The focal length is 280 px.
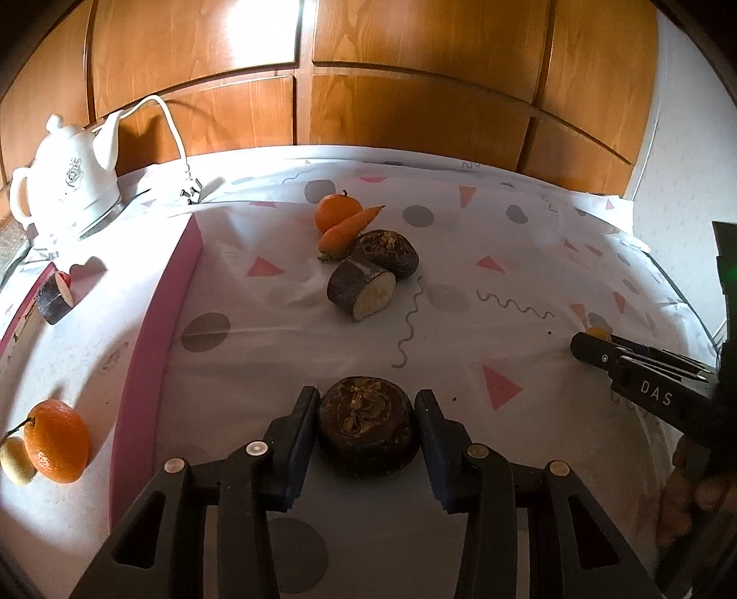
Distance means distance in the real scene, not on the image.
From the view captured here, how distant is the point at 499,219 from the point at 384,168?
16.3 centimetres

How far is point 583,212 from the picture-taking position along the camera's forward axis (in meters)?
0.303

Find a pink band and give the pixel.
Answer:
(152, 346)

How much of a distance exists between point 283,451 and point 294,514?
3.4 cm

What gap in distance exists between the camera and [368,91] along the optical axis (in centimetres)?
30.3

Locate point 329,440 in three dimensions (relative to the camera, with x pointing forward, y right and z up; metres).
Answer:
(0.094, -0.013, -0.042)

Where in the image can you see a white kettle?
(65,184)

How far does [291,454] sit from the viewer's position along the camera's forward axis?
0.245ft

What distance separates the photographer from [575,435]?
0.115 metres

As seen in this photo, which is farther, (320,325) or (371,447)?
(320,325)

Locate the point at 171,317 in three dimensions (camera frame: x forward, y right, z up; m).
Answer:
(0.134, -0.111, 0.002)

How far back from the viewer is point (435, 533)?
8.3 cm

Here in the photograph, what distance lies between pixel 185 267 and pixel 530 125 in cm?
53.9

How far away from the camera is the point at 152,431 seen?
0.094m

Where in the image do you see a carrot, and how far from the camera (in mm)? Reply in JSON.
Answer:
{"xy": [350, 228], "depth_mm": 191}

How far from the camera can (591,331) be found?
0.160 meters

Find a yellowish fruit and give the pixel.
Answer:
(16, 461)

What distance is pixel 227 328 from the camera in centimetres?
14.2

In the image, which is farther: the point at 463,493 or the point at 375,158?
the point at 375,158

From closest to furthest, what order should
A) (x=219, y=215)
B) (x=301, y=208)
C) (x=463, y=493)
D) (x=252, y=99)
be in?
(x=463, y=493) < (x=219, y=215) < (x=301, y=208) < (x=252, y=99)

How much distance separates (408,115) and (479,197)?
18.3 centimetres

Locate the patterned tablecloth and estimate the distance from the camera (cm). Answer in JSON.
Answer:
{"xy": [461, 299], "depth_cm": 18.5}
